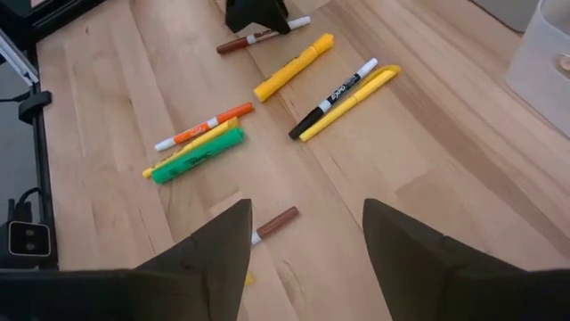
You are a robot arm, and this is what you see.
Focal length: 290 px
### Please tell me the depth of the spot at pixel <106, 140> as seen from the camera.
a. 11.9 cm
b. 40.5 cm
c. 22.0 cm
b

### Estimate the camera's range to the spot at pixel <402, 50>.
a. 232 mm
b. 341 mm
b

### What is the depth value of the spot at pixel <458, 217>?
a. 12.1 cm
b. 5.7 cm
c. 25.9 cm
c

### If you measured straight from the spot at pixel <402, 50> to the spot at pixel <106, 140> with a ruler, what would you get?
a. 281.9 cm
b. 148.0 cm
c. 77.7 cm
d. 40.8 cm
d

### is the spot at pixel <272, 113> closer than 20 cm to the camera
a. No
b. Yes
a

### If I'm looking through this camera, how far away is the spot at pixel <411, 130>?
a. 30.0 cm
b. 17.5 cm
a

